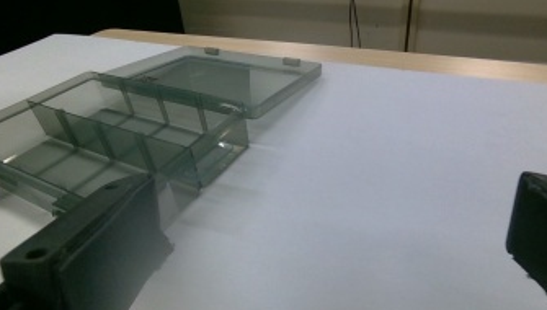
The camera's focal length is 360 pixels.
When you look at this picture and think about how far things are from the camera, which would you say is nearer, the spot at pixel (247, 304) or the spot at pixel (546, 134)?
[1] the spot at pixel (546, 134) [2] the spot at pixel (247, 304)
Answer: 2
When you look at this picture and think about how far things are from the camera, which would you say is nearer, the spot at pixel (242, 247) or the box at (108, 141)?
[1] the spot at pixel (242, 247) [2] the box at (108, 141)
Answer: 1
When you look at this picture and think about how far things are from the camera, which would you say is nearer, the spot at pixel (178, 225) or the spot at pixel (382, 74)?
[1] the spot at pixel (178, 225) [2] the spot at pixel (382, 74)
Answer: 1
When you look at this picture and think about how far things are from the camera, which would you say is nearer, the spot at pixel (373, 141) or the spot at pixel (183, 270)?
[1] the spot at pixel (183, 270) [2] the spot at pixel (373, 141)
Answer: 1
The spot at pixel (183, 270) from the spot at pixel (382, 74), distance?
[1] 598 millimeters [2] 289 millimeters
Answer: 2
